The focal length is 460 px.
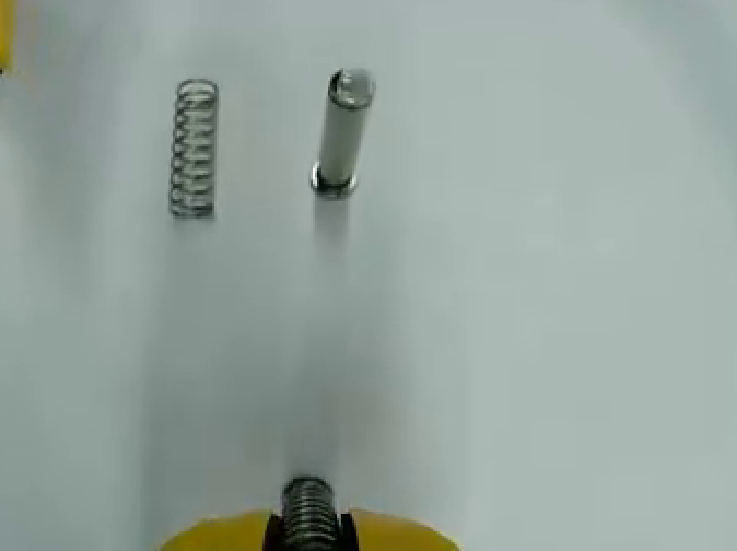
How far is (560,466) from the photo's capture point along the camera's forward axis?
5.96 inches

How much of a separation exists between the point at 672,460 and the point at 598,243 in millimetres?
101

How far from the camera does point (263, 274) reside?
15.0 cm

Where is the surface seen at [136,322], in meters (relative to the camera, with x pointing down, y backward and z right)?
(0.015, -0.139, -0.076)

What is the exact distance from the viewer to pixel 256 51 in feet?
0.57

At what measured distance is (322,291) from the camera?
15.2cm

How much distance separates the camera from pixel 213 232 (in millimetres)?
151

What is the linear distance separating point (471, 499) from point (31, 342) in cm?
16.4

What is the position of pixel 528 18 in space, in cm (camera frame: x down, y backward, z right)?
(-13.3, -20.4, 8.7)

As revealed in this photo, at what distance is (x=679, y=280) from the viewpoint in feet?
0.60

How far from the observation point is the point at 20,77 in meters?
0.15

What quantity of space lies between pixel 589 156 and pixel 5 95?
26.4 centimetres

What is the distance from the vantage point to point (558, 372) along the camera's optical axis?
0.523 ft

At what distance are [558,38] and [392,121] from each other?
116 mm

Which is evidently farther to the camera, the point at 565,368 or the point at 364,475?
the point at 565,368

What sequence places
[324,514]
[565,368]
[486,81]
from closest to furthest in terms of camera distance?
[324,514], [565,368], [486,81]

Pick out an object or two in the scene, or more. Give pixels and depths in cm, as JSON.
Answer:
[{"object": "held spring", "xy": [309, 538], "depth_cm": 9.7}]

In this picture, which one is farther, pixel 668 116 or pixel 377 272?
pixel 668 116
